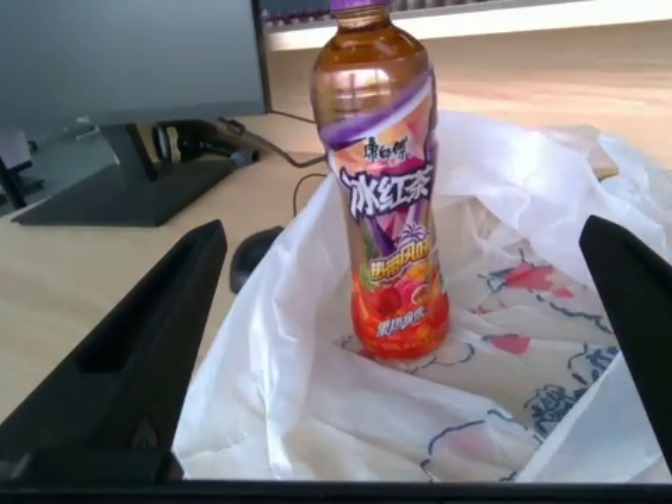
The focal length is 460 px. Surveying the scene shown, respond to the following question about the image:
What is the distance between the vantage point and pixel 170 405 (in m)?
0.090

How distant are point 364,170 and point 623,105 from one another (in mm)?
367

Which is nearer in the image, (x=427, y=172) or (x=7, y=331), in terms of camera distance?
(x=427, y=172)

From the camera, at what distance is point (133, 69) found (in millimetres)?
534

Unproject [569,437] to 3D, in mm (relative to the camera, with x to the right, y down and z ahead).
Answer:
(103, 82, 194)

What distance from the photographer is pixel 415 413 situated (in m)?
0.250

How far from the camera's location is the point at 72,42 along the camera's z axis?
54.2 centimetres

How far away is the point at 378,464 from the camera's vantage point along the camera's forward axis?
0.727 feet

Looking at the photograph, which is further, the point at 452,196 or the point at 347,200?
the point at 452,196

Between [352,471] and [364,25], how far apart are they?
0.206 m

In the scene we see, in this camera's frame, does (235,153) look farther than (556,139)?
Yes

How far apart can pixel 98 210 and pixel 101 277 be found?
0.167 m

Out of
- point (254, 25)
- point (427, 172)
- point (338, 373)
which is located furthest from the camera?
point (254, 25)

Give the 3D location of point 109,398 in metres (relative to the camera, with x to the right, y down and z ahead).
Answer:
(-0.034, 0.022, 0.072)

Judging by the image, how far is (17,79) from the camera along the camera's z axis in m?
0.580

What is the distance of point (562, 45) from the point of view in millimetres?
437

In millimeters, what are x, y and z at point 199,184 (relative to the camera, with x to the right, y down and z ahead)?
(-174, -88, 612)

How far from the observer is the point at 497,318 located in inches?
12.40

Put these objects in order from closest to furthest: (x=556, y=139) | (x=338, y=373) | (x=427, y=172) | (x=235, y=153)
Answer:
(x=427, y=172)
(x=338, y=373)
(x=556, y=139)
(x=235, y=153)

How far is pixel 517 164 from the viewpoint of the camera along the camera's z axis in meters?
0.382

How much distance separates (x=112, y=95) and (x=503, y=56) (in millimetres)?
441

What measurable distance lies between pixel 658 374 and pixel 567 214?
295 millimetres

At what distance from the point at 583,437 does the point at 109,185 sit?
0.646m
